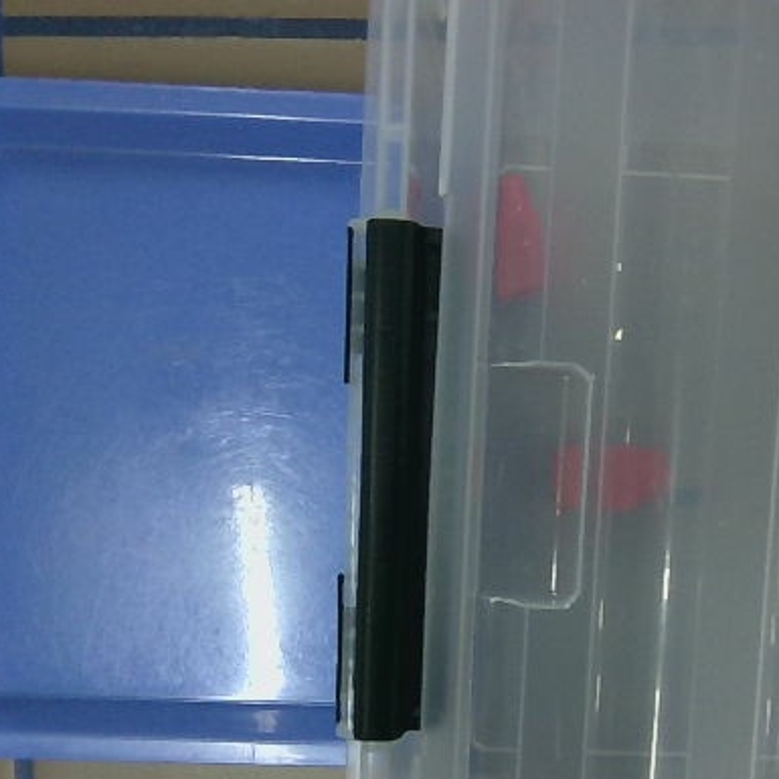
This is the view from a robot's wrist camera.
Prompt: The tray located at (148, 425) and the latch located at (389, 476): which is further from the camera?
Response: tray

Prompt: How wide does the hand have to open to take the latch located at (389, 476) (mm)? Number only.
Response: 27

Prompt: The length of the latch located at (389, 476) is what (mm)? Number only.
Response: 177

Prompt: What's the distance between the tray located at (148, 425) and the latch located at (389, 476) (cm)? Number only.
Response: 22.3

